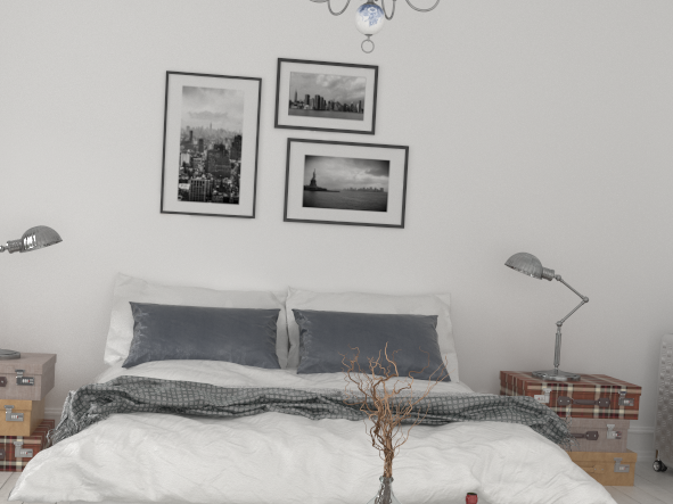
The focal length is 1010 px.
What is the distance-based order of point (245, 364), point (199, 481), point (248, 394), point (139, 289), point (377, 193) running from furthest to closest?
point (377, 193) → point (139, 289) → point (245, 364) → point (248, 394) → point (199, 481)

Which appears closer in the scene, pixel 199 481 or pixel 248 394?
pixel 199 481

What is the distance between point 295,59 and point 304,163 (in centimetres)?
60

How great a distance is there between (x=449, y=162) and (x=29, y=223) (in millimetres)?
2465

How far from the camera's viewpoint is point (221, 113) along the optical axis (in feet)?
19.2

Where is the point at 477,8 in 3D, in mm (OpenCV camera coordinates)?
(836, -1438, 6077)

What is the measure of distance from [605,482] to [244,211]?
254 centimetres

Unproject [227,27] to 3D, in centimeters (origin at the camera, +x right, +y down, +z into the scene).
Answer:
(-63, -128, 588)

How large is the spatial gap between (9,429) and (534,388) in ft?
9.00

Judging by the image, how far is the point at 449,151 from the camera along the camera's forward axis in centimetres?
606

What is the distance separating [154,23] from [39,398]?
223 cm

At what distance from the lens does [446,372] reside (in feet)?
17.5

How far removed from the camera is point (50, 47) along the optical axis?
5.74 meters

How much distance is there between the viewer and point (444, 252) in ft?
19.9

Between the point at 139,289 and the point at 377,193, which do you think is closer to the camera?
the point at 139,289

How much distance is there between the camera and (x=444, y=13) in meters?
6.05

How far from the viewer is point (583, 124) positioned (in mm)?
6173

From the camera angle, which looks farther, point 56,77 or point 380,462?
point 56,77

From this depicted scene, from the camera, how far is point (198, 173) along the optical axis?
5.85 meters

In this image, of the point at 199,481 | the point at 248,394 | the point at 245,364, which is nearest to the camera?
the point at 199,481

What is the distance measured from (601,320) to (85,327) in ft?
10.2

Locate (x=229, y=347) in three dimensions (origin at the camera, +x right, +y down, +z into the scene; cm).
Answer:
(-55, 50, 521)

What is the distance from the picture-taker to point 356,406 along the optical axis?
415 cm
